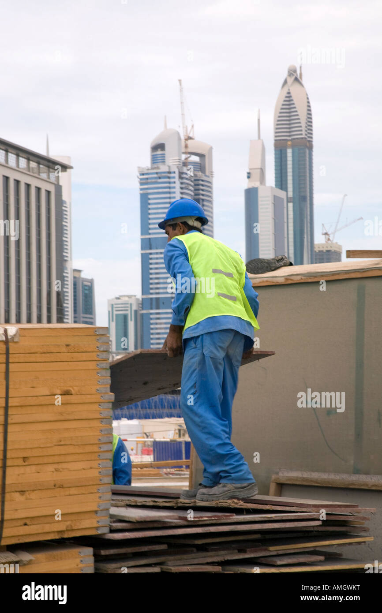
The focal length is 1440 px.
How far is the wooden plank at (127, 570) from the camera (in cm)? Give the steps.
Opposite edges: (94, 570), (161, 569)
Physical size ≈ 36.7 cm
Size in the image = √((161 - 94)² + (570 - 569)²) = 67 px
Depth = focal length × physical size / size in the image = 1440 × 36.7 / 67 = 788.8 cm
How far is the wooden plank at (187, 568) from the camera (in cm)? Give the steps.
Opposite edges: (160, 568), (221, 568)
Physical size ≈ 34.6 cm
Size in the image = 221 - 160 = 61 px
Depth = focal length × physical size / size in the image = 1440 × 34.6 / 61 = 816.8 cm
